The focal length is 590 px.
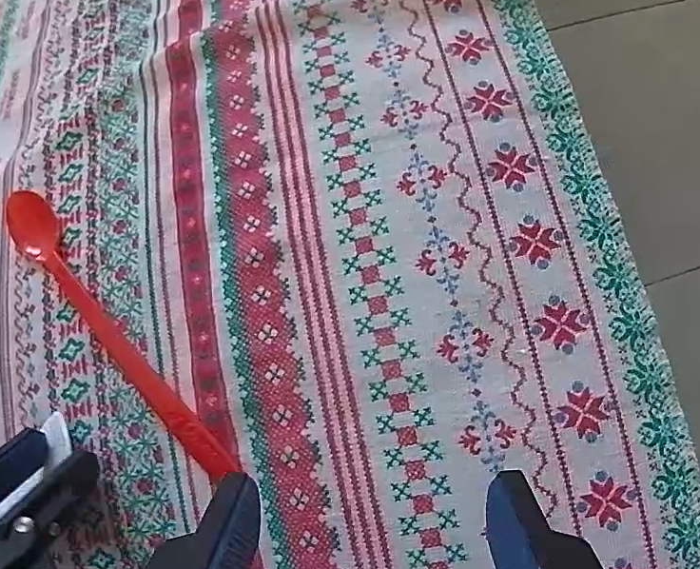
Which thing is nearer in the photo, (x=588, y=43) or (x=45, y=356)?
(x=45, y=356)

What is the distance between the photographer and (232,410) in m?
0.202

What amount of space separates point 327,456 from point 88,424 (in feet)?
0.348

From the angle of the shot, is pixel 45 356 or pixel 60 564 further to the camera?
pixel 45 356

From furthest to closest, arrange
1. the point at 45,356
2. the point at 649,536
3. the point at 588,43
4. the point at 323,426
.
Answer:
the point at 588,43, the point at 45,356, the point at 323,426, the point at 649,536

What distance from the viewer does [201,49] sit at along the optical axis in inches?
9.82

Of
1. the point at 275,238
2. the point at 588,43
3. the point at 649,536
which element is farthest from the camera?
the point at 588,43

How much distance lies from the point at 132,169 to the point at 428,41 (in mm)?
139

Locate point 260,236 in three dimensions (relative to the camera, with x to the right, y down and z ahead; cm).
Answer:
(-3.4, -1.8, 21.6)

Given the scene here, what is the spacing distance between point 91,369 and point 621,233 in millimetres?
211

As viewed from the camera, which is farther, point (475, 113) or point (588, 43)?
point (588, 43)

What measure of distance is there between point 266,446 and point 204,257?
3.05 inches

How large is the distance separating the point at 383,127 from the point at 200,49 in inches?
4.03

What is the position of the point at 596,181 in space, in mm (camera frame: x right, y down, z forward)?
(85, -37, 188)

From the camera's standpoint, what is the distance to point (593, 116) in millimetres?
523

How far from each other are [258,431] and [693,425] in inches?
15.75

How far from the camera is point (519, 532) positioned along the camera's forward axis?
9.4cm

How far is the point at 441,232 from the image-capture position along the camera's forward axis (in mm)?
195

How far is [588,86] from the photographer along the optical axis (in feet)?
1.746

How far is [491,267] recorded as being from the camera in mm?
187

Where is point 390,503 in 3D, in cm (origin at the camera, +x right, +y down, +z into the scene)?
(1.3, 7.0, 17.8)

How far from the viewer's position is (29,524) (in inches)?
6.29

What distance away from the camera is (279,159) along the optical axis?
224mm
